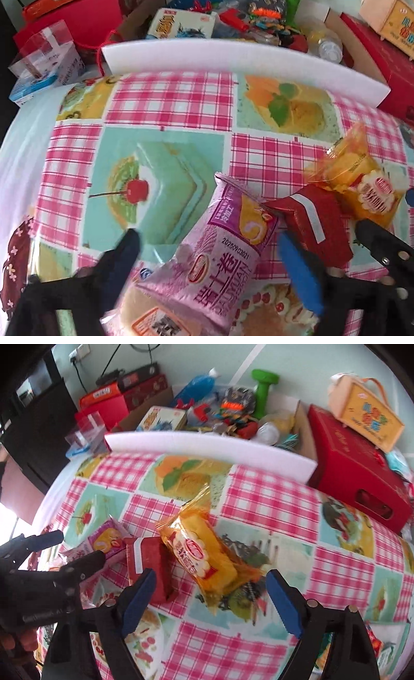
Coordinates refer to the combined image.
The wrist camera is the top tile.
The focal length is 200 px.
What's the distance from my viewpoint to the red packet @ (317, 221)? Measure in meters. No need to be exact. about 0.13 meters
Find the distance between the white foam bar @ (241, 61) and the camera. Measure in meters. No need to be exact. about 0.21 meters
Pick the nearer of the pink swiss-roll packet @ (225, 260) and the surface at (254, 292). the pink swiss-roll packet @ (225, 260)
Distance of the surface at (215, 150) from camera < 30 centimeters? yes
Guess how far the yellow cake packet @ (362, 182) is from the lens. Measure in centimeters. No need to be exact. about 12 centimeters
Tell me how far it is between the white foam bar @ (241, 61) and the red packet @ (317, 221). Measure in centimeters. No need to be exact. about 18 centimeters
